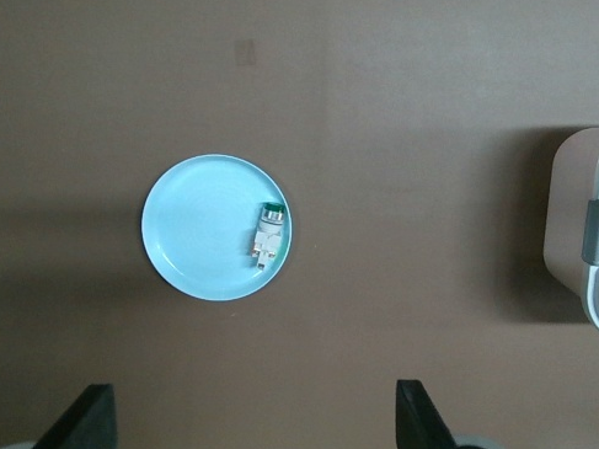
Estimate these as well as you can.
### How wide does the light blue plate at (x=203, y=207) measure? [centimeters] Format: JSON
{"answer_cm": 18.5}

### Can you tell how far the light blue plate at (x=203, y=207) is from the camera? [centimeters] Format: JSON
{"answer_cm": 59.8}

